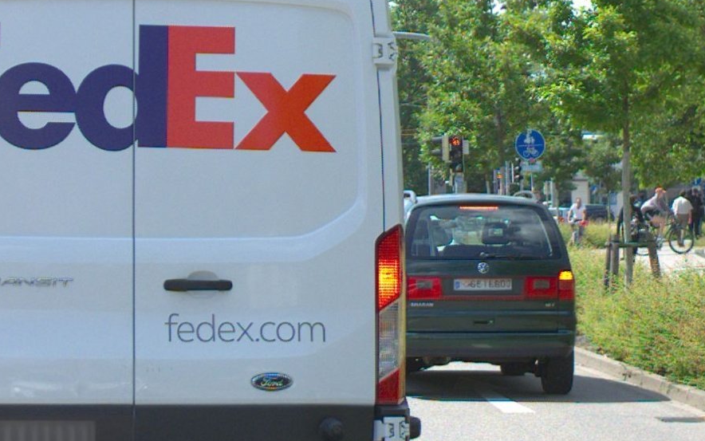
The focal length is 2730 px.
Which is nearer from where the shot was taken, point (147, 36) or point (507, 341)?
point (147, 36)

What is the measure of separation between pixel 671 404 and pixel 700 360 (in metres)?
1.25

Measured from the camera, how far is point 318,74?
9.35 m

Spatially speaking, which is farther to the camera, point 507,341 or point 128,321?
point 507,341

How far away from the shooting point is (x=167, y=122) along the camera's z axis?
9.24 metres

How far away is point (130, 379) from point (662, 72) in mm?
23421

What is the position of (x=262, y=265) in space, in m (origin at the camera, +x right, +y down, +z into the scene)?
(-0.30, 0.15, 9.24)

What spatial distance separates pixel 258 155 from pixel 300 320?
0.57 meters

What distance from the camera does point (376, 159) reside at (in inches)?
369

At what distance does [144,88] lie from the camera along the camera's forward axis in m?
9.22

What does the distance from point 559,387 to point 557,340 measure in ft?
4.99

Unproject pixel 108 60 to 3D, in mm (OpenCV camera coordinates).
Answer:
(-825, -538, 9208)

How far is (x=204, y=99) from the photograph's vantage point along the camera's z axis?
30.4ft

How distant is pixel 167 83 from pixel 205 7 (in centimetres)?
29

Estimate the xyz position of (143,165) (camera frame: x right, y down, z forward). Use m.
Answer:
(-0.70, -0.18, 9.20)

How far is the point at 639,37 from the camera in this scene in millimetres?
30505

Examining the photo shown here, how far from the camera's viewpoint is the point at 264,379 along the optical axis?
30.1ft

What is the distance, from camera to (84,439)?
9.12 m

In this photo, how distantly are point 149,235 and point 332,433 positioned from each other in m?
0.91

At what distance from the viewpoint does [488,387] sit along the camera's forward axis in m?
24.5
